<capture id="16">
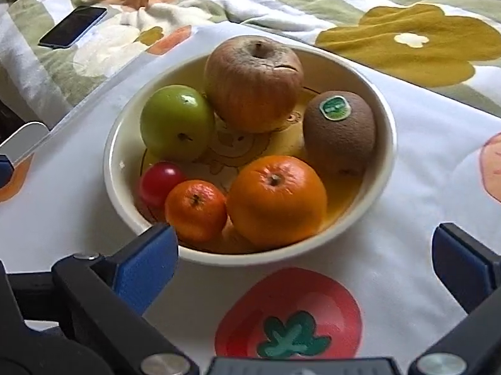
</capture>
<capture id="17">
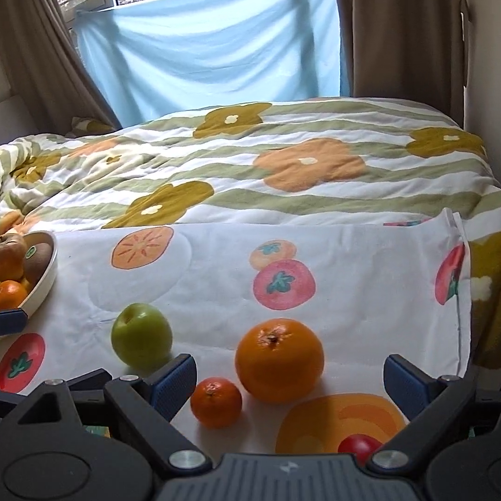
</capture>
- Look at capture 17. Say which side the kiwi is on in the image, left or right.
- Left
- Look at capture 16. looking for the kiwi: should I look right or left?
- Right
